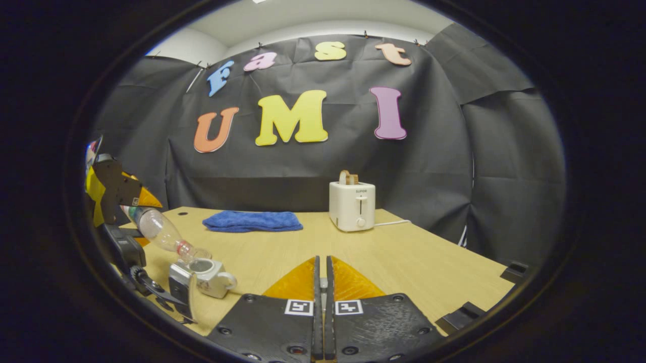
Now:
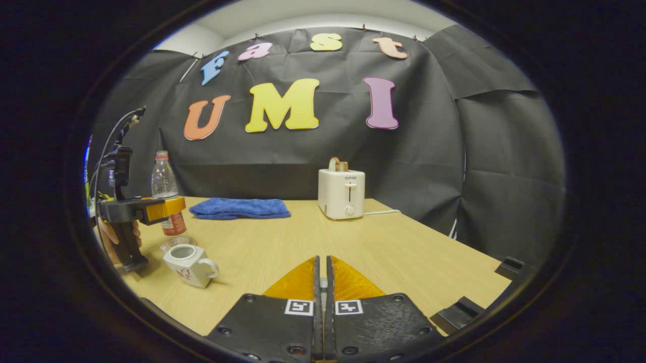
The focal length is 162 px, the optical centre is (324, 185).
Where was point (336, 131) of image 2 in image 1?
[345, 143]
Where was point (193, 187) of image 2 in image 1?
[205, 200]
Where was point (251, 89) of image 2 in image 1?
[259, 102]
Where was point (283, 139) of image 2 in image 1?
[294, 152]
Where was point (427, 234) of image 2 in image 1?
[436, 242]
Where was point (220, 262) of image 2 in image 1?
[237, 275]
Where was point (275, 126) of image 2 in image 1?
[285, 139]
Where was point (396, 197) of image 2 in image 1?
[407, 207]
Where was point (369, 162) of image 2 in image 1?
[379, 173]
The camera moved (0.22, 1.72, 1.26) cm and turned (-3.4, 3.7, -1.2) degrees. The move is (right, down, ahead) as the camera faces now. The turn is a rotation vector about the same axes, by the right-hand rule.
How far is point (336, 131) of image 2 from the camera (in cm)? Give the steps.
Same point in image 1: (345, 143)
Lens distortion: too large to triangulate
Depth ≈ 67.2 cm
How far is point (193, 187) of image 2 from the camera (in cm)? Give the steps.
Same point in image 1: (205, 200)
Lens distortion: too large to triangulate
Depth ≈ 67.4 cm
